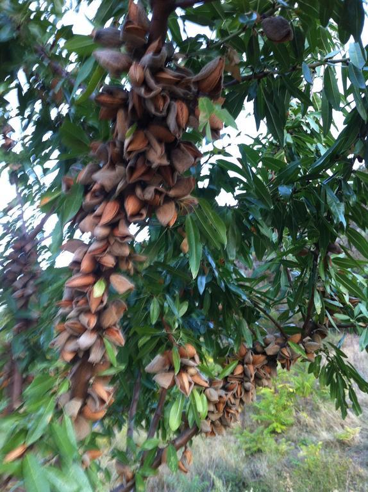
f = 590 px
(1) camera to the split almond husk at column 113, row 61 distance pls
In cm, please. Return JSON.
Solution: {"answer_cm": 55.5}
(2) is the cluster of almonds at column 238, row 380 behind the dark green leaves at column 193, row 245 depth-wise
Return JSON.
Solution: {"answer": true}
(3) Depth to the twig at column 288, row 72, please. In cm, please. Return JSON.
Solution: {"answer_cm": 73.1}
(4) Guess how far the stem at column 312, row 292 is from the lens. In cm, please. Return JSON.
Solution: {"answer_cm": 94.1}
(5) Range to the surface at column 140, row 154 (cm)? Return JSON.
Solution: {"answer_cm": 57.5}
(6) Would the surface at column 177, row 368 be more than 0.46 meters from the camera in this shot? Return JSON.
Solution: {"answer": true}
